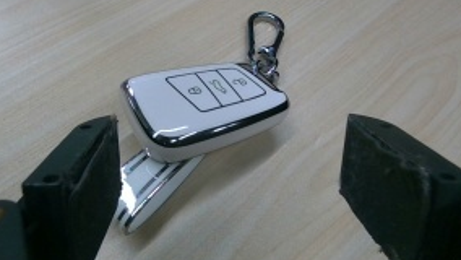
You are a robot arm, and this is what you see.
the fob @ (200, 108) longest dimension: 0.066 m
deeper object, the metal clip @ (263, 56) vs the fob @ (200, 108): the metal clip
